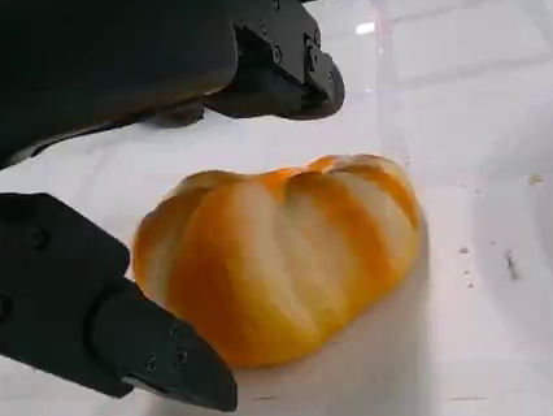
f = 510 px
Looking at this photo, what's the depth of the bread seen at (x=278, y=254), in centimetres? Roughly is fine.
15 centimetres.
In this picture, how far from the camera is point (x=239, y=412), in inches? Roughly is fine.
6 inches.
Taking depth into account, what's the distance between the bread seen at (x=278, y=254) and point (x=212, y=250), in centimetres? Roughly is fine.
2 centimetres.
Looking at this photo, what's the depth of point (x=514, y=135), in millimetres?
229 millimetres.
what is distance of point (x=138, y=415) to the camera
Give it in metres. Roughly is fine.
0.17 metres.
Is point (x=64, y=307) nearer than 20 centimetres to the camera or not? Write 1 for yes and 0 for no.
1
